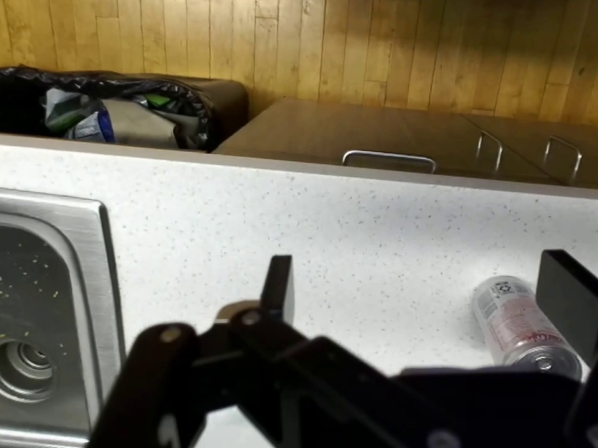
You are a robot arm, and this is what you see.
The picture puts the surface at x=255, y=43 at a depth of 118.9 centimetres.
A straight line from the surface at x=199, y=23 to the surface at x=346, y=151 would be 77.6 centimetres long.
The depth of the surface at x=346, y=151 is 61.1 centimetres.
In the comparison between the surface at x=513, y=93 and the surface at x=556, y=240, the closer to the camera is the surface at x=556, y=240.
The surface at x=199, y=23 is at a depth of 118.7 centimetres.
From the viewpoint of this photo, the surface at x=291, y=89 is 122.0 centimetres away.
